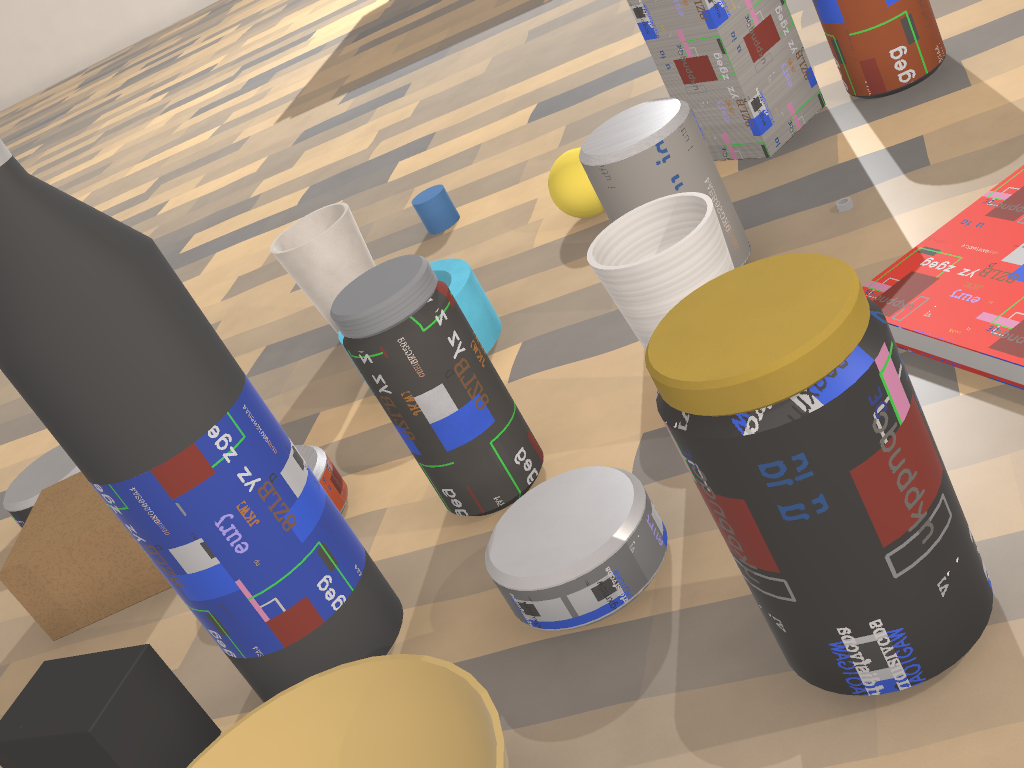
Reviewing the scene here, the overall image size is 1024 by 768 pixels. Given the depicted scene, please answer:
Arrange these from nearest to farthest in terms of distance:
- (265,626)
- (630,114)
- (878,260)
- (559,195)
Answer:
(265,626)
(878,260)
(630,114)
(559,195)

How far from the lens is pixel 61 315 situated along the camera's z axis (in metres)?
0.544

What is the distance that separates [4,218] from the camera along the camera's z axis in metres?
0.546

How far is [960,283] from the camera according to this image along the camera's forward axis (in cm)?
65.7

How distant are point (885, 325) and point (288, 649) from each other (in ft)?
1.109

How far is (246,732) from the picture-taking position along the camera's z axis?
57.1 cm

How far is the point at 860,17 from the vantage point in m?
0.897

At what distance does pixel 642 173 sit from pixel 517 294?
20.4cm

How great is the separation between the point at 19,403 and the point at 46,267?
826 millimetres

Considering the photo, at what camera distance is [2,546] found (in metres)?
1.017

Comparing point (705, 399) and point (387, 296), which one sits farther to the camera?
point (387, 296)

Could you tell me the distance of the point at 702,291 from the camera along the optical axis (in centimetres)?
47.6

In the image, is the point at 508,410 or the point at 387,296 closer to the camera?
the point at 387,296

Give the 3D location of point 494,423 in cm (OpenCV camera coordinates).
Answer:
(-0.9, 2.1, 69.4)

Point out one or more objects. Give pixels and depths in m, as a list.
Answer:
- can (576, 548): 0.591 m

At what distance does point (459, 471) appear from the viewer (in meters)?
0.698

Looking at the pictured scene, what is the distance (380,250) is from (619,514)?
628mm

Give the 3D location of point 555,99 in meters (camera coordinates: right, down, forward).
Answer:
(0.044, -0.287, 1.302)
